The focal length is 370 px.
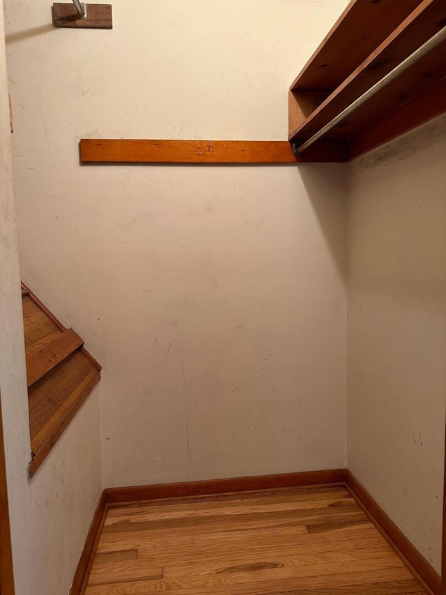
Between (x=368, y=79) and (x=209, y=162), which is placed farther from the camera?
(x=209, y=162)

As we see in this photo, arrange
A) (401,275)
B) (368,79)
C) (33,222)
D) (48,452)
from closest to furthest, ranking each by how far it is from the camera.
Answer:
(48,452) → (368,79) → (401,275) → (33,222)

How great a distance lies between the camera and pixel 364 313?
1.93 meters

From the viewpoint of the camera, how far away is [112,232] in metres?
1.96

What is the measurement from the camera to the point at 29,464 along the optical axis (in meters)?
1.00

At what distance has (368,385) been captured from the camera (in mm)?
1907

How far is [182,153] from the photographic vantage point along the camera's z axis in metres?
1.94

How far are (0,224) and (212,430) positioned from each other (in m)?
1.60

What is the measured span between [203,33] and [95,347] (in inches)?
68.4

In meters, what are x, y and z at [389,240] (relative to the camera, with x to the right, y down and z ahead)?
(0.76, -0.26, 1.68)

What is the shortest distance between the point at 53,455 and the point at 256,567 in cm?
101

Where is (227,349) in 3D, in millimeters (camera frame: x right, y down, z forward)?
(25, 288, 2070)

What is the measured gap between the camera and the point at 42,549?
1.09m

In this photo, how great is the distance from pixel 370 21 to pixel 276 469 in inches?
85.1

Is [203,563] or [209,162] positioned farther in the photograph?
[209,162]

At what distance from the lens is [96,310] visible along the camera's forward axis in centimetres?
198

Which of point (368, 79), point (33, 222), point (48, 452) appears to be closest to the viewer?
point (48, 452)

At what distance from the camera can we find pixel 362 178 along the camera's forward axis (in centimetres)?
191

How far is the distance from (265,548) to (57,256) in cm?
174

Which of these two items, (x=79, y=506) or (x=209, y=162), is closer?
(x=79, y=506)

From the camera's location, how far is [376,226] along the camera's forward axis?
1779mm

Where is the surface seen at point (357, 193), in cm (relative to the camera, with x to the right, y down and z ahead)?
(71, -55, 196)

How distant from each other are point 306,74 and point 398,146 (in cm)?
58
